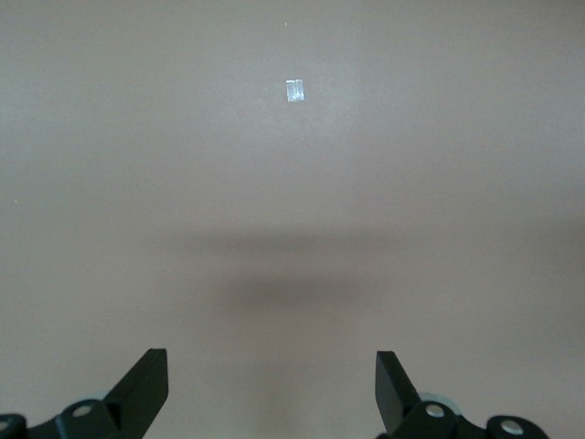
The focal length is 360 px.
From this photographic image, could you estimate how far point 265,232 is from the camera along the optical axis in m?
0.56

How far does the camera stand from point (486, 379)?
0.60 metres

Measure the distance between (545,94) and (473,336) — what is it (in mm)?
391

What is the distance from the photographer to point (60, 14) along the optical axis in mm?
503

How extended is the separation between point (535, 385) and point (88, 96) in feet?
2.83

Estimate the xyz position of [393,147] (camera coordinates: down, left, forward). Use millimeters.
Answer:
(-114, -148, 532)

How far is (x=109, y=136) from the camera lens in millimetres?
534

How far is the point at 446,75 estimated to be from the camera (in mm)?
512

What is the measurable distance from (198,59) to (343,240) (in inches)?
13.61

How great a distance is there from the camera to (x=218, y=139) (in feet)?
1.75

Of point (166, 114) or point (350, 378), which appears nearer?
point (166, 114)

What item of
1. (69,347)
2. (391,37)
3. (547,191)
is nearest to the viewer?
(391,37)

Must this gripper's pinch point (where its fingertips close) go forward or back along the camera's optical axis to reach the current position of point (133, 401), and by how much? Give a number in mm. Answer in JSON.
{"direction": "back", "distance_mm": 44}

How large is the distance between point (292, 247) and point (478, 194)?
29.9 centimetres

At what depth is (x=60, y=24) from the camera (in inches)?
19.89

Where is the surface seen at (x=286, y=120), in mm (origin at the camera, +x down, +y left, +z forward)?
(-153, 13, 527)

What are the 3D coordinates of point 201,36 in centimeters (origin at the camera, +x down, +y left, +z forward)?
(-26.9, 13.5, 50.6)

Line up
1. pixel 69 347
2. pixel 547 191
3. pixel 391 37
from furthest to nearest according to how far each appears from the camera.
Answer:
pixel 69 347 → pixel 547 191 → pixel 391 37

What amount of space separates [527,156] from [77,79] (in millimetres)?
684

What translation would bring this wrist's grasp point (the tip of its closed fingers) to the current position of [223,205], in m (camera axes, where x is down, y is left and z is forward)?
(-0.091, 0.102, 0.388)

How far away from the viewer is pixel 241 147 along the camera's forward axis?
0.54m

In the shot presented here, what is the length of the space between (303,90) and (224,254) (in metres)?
0.28

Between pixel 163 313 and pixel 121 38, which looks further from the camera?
pixel 163 313

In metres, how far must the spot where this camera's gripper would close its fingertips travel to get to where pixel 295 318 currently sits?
0.43

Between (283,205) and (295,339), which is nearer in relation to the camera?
(283,205)

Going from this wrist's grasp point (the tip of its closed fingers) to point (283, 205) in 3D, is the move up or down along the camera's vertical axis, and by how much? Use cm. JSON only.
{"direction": "up", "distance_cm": 9.0}

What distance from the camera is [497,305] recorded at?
57.8cm
